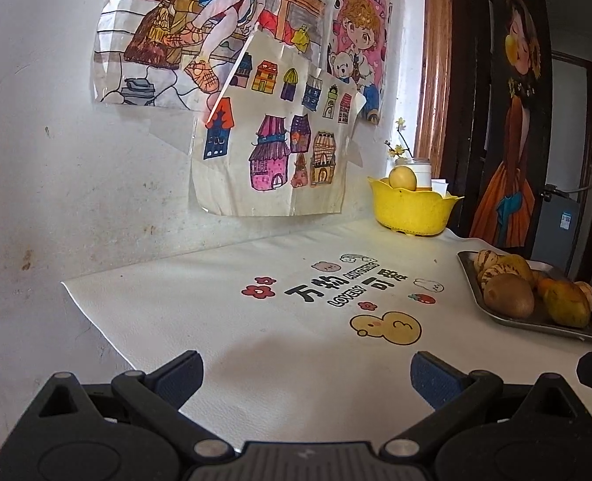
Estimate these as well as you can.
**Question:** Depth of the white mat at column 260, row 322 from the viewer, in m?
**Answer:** 0.248

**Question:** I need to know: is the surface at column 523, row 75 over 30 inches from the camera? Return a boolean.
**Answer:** true

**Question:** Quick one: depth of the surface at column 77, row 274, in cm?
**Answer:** 27.5

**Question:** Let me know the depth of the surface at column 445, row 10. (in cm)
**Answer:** 63.4

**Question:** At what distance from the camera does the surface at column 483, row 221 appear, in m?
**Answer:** 1.021

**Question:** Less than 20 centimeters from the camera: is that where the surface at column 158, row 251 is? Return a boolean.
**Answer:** false

